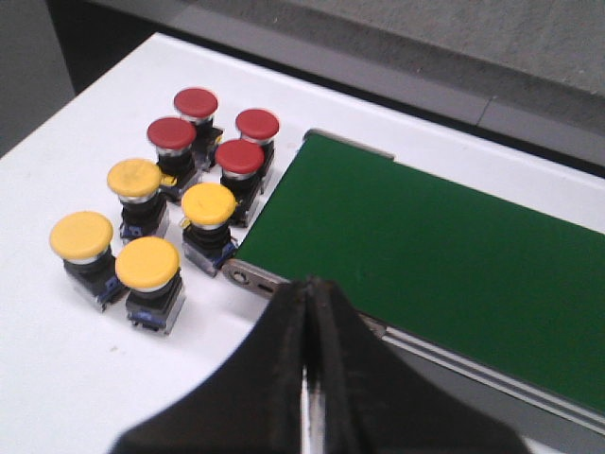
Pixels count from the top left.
Input: Please identify which of the round yellow push button near <147, 262> and the red button near <257, 123> is nearest the camera.
Output: the round yellow push button
Input: How wide must the gripper open to fit around the red button near <257, 123>? Report lengths in centimetres.
Output: approximately 3.6 centimetres
